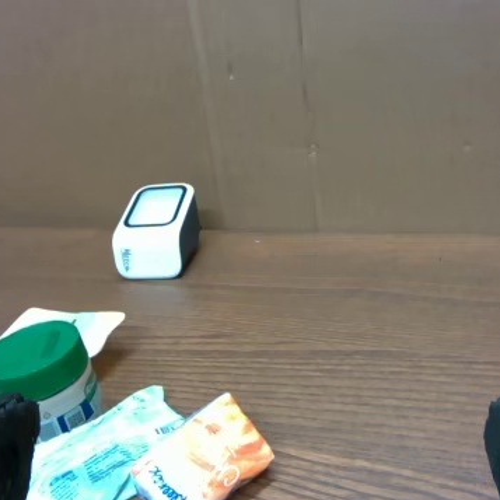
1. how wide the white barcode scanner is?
0.111 metres
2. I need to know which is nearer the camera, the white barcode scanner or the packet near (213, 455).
The packet
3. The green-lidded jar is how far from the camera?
0.299 metres
